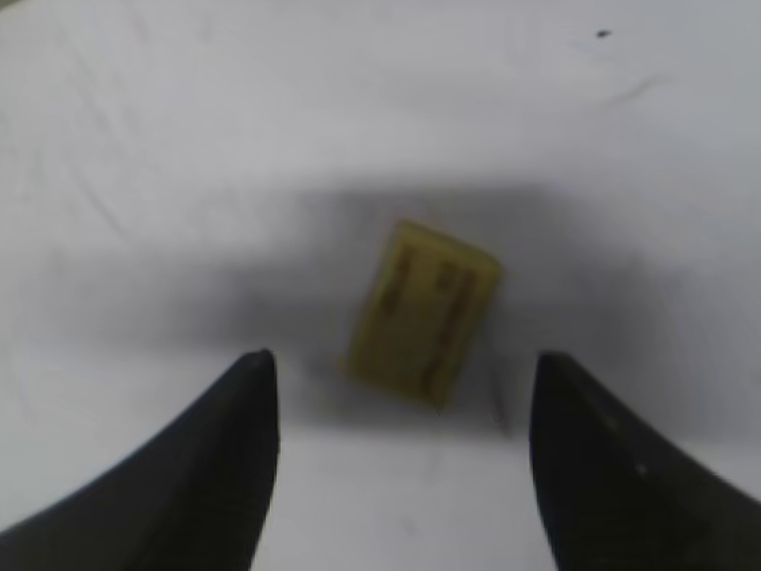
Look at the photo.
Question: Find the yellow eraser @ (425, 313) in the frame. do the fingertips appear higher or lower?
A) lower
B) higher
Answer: A

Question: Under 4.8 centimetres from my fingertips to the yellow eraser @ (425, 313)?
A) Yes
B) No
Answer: A

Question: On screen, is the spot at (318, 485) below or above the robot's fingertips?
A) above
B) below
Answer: B

